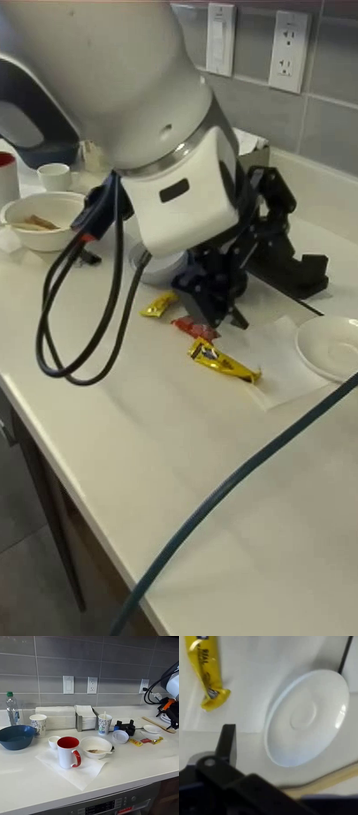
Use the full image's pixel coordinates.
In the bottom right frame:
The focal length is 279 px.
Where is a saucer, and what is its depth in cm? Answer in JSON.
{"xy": [307, 718], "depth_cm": 33.1}
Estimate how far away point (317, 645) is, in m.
0.287
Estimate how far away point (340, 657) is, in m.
0.316
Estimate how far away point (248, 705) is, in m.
0.273
